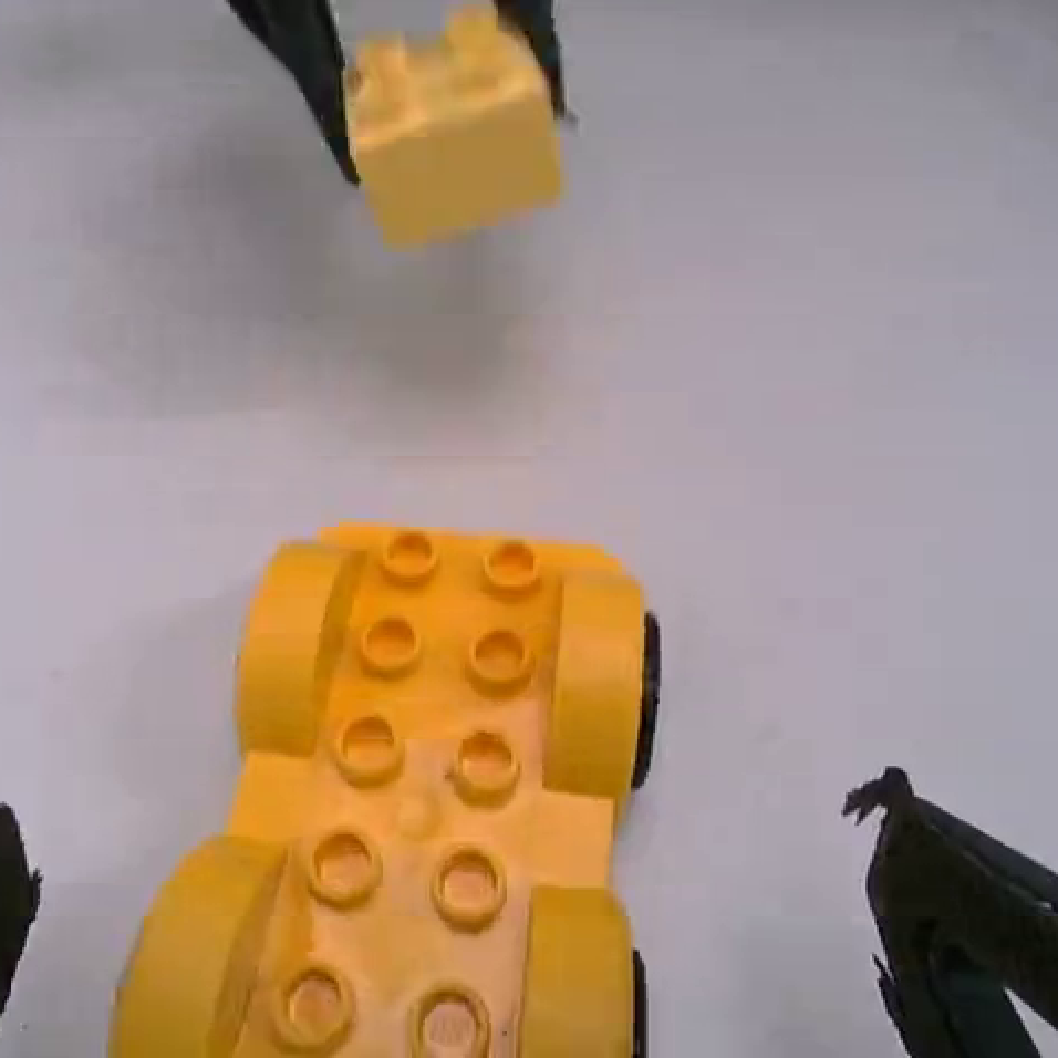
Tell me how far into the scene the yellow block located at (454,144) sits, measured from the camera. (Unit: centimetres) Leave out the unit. 13.8
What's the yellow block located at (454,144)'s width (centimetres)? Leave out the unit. 3.2
